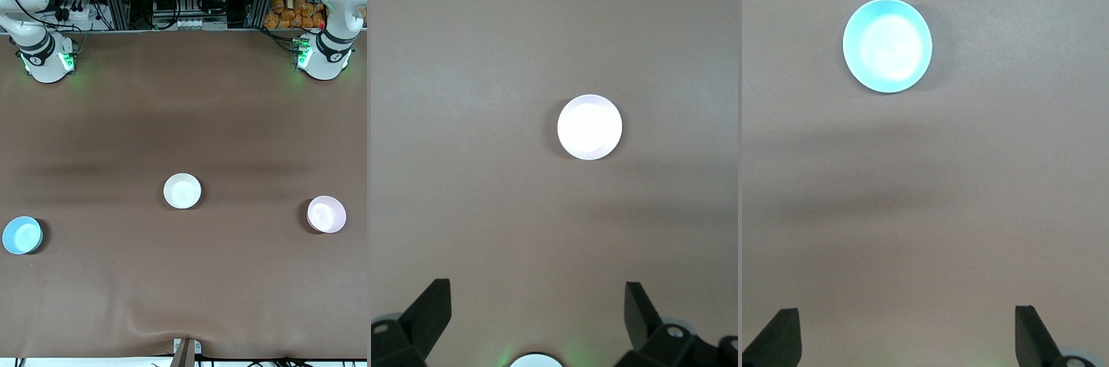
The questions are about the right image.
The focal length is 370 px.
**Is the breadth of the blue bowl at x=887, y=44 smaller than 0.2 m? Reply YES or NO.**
YES

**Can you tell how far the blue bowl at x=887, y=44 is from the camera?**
20.7 in

